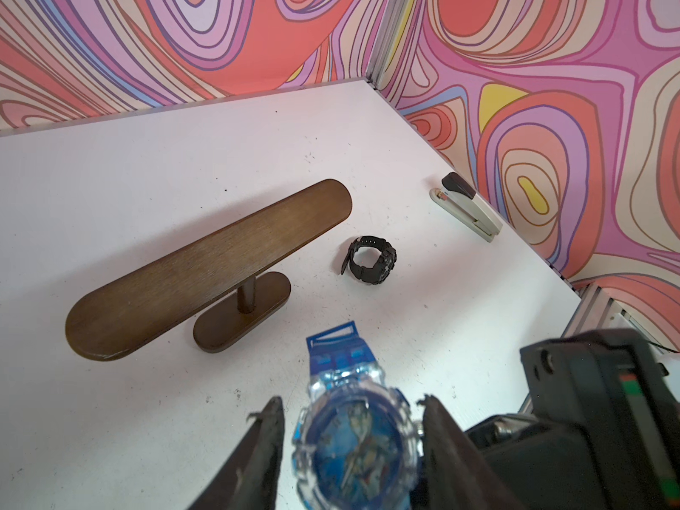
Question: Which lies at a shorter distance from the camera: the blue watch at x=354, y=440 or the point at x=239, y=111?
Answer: It looks like the blue watch at x=354, y=440 is nearer.

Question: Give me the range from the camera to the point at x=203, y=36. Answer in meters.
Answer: Estimated at 0.507 m.

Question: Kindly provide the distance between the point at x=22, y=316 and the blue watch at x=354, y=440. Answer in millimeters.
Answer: Roughly 409 mm.

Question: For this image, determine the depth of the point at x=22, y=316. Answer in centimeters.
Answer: Maybe 31.3 cm.

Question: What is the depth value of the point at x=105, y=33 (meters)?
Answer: Approximately 0.430 m.

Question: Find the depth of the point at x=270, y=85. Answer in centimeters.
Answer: It's about 64.8 cm away.

